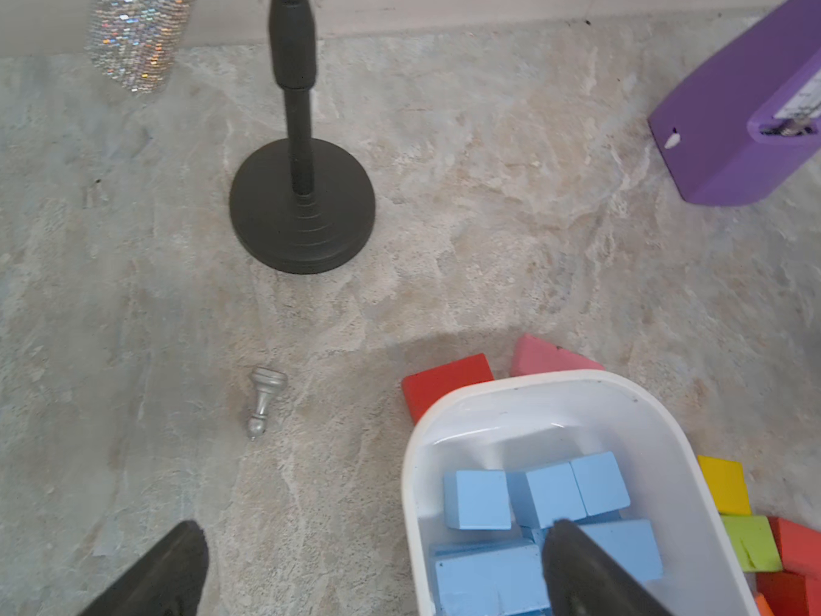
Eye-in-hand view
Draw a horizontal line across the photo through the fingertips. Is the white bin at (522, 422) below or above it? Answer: Above.
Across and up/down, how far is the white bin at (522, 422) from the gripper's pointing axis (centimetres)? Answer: 9.7 cm to the right, 10.2 cm down.
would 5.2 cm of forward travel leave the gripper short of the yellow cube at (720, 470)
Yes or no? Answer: Yes.
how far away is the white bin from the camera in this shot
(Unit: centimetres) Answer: Approx. 27.2 cm.
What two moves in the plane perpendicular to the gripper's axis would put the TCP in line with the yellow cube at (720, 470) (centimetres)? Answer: 21.3 cm to the right, 11.2 cm down.
